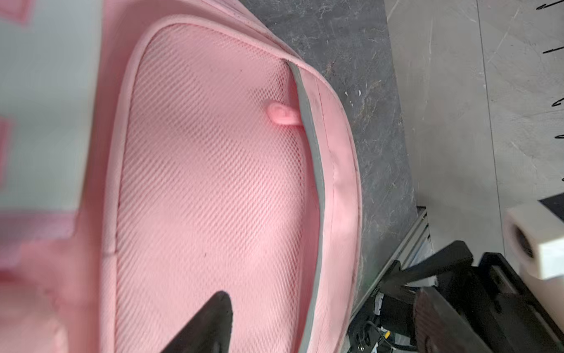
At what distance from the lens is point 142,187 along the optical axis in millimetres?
159

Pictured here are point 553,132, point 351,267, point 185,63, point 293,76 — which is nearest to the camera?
point 185,63

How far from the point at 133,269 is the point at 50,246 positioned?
34mm

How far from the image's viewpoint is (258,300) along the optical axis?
0.199 m

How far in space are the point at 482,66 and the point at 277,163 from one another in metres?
0.585

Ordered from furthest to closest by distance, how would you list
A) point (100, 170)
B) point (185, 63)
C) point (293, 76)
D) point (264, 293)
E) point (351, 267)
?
1. point (351, 267)
2. point (293, 76)
3. point (264, 293)
4. point (185, 63)
5. point (100, 170)

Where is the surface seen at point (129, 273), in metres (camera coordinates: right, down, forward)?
(-0.074, 0.044, 0.157)

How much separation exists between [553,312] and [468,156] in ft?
1.751

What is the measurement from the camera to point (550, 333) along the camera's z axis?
6.31 inches

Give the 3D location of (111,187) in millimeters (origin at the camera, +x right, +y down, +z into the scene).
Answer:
(-81, 4, 150)

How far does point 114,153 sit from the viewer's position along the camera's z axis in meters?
0.150

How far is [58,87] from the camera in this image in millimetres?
140

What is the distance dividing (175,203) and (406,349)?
1.964 ft

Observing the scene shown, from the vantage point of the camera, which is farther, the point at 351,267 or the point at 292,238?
the point at 351,267

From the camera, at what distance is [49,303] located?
0.458 ft

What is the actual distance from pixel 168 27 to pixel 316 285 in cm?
19.2

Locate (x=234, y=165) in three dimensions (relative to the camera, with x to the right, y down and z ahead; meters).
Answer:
(-0.029, -0.008, 0.188)

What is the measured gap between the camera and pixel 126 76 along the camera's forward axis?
15.4cm

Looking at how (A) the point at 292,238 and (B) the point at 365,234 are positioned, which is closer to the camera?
(A) the point at 292,238

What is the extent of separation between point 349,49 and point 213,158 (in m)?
0.395

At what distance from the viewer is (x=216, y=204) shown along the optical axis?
0.595ft

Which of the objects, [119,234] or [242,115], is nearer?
[119,234]

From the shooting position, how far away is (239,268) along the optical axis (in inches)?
7.50
